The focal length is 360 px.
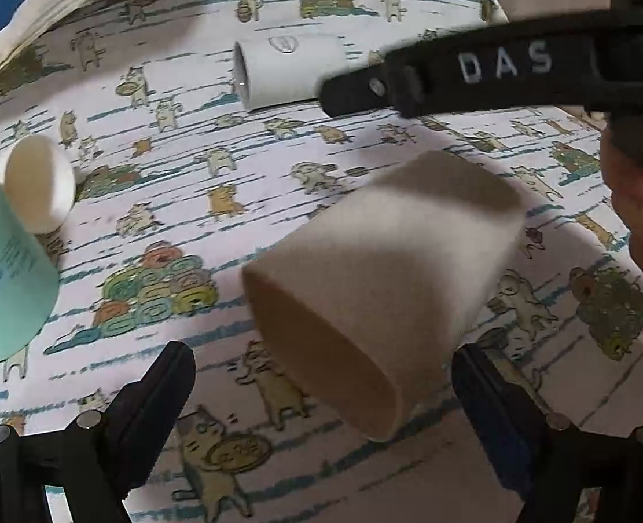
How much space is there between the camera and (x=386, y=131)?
1.008 feet

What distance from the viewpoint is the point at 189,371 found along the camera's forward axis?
4.12 inches

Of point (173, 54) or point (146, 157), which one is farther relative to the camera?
point (173, 54)

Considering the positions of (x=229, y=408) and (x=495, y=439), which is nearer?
(x=495, y=439)

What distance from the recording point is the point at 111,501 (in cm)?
4.7

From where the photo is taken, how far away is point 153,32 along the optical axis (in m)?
0.305

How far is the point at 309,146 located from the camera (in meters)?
0.290

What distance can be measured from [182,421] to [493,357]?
5.66 inches

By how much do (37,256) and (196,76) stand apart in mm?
285

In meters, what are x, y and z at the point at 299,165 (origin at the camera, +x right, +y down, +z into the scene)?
(-0.017, -0.073, 0.267)

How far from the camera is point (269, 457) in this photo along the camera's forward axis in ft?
0.407

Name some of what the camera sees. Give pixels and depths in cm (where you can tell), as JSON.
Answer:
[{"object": "beige cup", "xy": [383, 285]}, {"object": "white mug", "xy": [290, 73], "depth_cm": 31.8}, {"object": "small white cup", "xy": [39, 192], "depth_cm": 22.6}, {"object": "cat-print tablecloth", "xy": [218, 140], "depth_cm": 30.7}]

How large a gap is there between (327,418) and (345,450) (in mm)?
16

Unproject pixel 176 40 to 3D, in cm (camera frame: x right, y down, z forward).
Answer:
(-16.5, -24.9, 32.4)

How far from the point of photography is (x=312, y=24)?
1.222 feet

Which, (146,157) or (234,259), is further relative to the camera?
(146,157)

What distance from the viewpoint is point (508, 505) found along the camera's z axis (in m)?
0.101

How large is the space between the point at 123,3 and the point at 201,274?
1.108 feet
